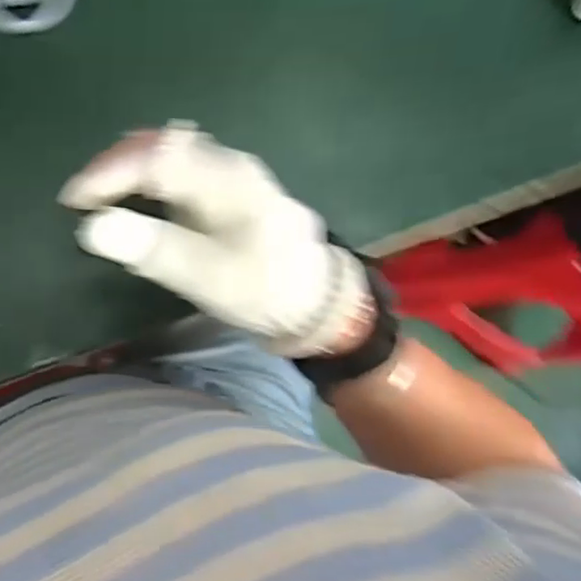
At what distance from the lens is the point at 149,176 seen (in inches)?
10.51

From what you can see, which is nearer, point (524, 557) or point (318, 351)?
point (524, 557)

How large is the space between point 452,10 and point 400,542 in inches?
14.31

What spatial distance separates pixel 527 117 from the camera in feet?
1.474

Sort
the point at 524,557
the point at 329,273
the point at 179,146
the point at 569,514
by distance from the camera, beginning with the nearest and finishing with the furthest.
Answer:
the point at 524,557 → the point at 179,146 → the point at 329,273 → the point at 569,514

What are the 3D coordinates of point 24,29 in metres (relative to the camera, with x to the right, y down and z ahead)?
(-0.171, -0.168, 0.354)

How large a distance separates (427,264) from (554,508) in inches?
34.04

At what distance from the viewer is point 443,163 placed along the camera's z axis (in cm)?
46.6

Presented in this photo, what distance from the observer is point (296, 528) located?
0.236 meters

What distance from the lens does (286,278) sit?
0.287 metres

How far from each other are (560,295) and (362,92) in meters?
0.621

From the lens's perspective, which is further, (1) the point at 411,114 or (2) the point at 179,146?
(1) the point at 411,114

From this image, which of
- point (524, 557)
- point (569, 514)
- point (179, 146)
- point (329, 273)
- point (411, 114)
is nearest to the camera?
point (524, 557)

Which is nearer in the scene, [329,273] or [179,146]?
[179,146]

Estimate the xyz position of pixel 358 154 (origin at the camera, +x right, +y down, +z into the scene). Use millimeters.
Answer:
(49, -111, 507)

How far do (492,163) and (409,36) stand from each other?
0.369ft

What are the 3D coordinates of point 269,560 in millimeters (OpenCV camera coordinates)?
(-10, 100, 227)

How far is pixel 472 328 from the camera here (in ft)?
3.872

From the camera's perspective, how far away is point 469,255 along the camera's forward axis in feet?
3.648

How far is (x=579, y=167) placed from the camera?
479 millimetres

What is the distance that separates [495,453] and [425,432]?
0.131 feet

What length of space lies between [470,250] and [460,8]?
0.696 meters

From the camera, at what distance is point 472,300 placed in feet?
3.777
